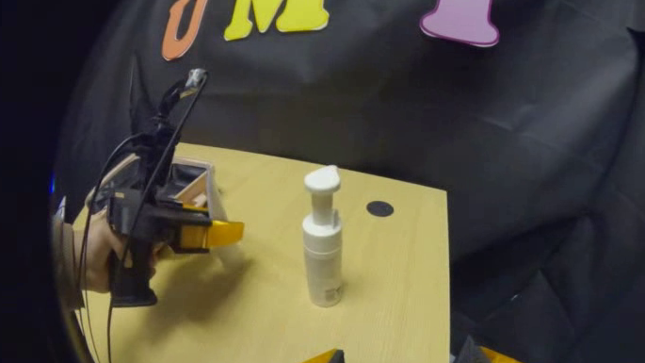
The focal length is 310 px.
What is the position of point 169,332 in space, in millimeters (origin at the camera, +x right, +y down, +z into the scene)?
(-237, 217, 354)

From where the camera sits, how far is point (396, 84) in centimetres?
67.7

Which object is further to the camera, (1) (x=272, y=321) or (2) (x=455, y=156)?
(2) (x=455, y=156)

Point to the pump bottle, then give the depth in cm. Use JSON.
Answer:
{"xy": [321, 239], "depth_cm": 33.5}

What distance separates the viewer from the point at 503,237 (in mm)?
764

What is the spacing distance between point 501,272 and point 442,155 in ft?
1.638

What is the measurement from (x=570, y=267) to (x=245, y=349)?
34.58 inches

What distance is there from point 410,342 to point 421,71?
0.618 meters

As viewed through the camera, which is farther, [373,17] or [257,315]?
[373,17]

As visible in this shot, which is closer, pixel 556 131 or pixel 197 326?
pixel 197 326

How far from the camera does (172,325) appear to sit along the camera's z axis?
366 millimetres

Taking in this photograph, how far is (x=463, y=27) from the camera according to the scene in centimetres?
55.4

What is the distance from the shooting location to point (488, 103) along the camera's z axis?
62.5 centimetres

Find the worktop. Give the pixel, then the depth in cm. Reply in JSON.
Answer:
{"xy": [390, 320], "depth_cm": 37.7}

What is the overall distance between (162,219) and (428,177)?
0.648 meters

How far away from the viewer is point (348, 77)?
706 millimetres

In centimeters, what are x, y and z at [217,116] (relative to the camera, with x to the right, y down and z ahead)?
(-31.3, -22.5, 86.2)

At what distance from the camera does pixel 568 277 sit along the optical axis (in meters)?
0.645

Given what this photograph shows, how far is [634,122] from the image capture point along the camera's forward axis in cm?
46.7
